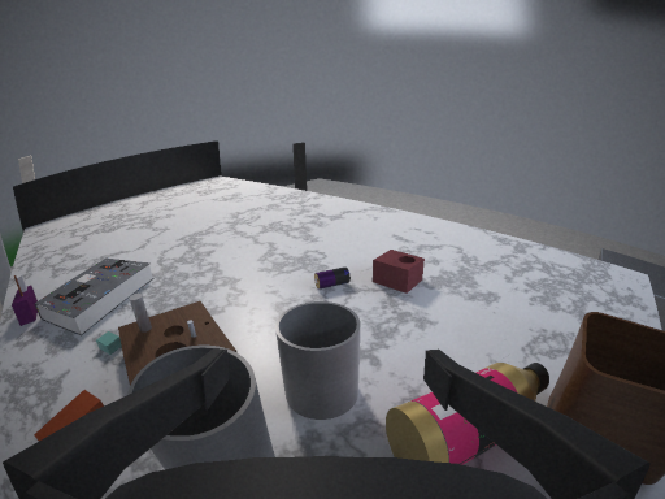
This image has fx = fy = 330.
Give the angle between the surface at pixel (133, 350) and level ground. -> 0 deg
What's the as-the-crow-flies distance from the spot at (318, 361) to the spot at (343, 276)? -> 26.0 centimetres
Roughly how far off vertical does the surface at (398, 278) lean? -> 0 deg
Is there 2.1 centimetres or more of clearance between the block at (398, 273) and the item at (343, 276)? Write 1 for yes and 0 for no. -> 1
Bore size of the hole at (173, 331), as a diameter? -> 2.5 centimetres
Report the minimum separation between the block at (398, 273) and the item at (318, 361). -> 16.3 centimetres
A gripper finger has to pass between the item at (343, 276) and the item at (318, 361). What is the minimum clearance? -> 13.2 centimetres
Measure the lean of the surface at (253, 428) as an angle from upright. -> 0 deg
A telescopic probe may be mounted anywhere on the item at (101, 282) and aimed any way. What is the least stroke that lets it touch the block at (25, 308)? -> 1.1 centimetres
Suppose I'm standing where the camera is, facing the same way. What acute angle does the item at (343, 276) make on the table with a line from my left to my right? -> 22 deg
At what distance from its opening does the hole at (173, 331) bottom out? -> 0.7 centimetres
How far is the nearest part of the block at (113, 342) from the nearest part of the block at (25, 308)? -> 19.2 centimetres
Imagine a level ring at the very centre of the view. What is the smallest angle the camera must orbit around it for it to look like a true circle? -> 67 deg
